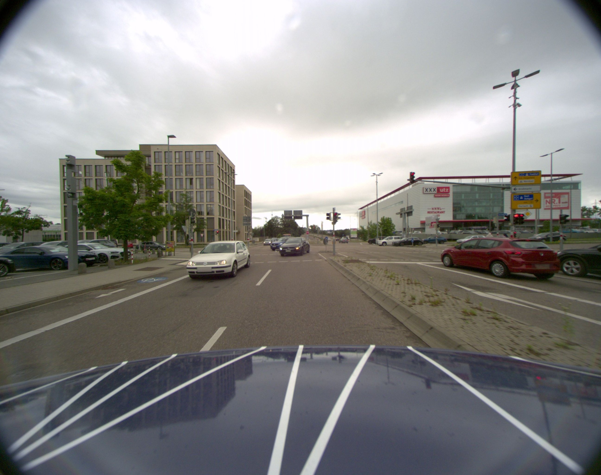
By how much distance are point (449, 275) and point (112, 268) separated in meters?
15.7

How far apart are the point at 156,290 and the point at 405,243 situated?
31.2 meters

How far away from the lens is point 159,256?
645 inches

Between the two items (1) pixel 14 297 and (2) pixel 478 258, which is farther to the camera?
(2) pixel 478 258

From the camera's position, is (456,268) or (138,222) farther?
(138,222)

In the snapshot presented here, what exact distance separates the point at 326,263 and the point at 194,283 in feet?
21.9

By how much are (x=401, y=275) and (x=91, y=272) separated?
1491 centimetres

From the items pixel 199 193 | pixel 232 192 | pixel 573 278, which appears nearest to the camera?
pixel 573 278

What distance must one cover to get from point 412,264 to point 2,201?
139 feet

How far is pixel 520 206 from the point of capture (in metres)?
15.7

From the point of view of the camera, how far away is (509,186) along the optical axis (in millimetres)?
15977

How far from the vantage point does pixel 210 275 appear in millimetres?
7573

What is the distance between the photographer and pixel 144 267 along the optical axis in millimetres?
12135

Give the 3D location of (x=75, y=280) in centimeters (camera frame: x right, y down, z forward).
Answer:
(-909, 164, 848)

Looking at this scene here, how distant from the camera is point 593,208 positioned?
4794cm

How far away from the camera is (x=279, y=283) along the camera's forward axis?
7568mm

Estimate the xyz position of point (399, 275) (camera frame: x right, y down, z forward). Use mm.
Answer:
(3964, 1426, 8521)

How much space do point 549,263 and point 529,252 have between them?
68cm

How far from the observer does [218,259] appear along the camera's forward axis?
813 cm

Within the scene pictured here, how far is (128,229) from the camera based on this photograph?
12.0 metres

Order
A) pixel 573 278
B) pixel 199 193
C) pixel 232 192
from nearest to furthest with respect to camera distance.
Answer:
pixel 573 278 < pixel 199 193 < pixel 232 192

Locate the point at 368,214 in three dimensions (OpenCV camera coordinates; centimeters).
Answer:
(2003, -767, 6347)

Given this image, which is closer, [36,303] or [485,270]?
[36,303]
